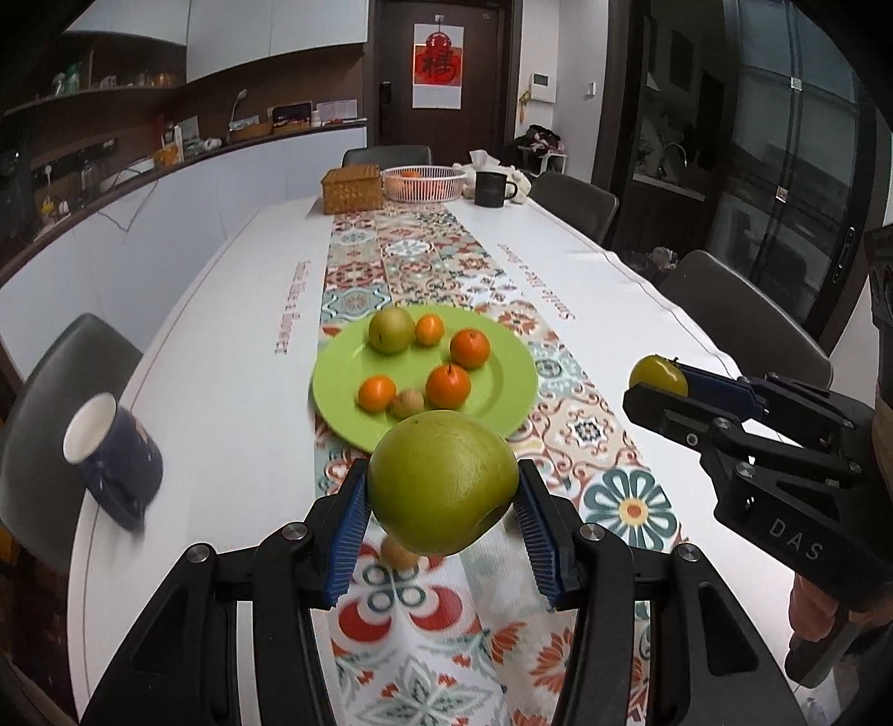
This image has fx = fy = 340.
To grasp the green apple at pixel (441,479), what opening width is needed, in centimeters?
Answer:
It measures about 4.2 centimeters.
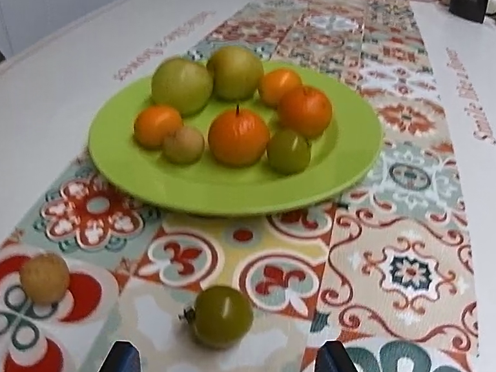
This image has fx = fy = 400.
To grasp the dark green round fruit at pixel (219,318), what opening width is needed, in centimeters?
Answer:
It measures about 2.8 centimeters.
